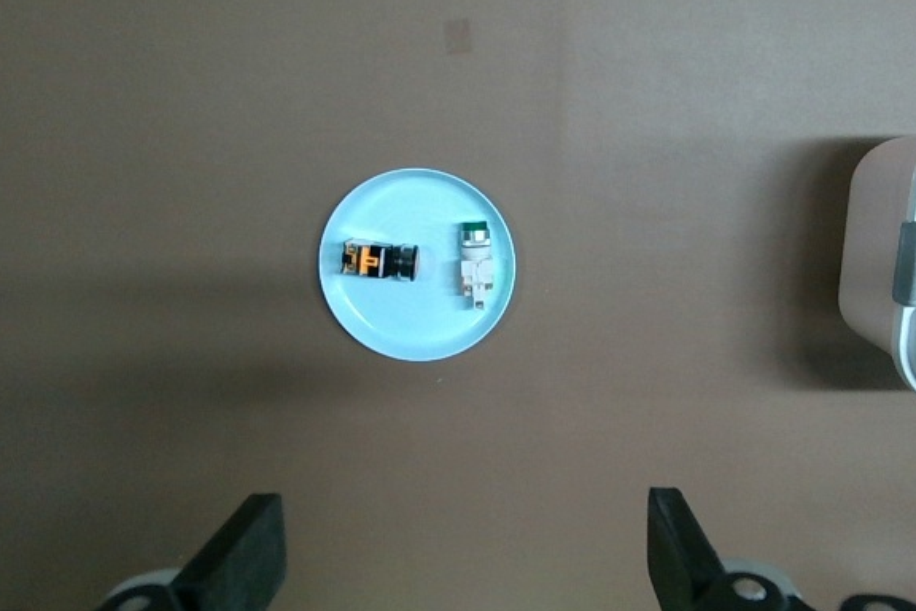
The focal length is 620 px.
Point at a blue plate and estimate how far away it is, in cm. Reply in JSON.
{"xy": [417, 320], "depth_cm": 60.7}
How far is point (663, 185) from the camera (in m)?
0.597
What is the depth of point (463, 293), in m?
0.601
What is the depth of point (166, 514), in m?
0.640
